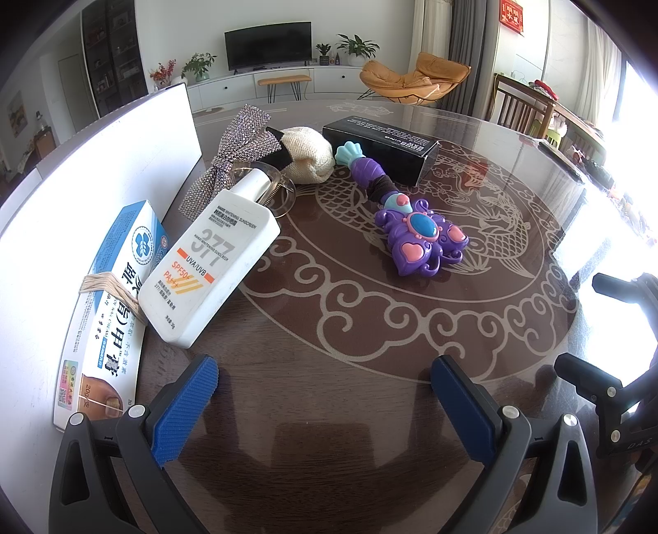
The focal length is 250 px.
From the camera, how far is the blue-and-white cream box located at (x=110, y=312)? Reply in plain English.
That's 0.092 m.
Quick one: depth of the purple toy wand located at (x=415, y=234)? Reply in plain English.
0.136 m, roughly.
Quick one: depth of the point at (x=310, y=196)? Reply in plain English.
I'd estimate 0.189 m.
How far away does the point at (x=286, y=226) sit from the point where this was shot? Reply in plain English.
0.168 m.
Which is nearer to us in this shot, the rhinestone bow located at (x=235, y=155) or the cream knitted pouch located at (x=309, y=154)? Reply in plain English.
Pretty sure it's the rhinestone bow.
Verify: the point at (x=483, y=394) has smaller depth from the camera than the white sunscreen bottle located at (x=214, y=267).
Yes.
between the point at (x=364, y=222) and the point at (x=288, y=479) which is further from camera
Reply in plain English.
I think the point at (x=364, y=222).
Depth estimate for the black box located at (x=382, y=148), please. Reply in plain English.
0.187 m, roughly.
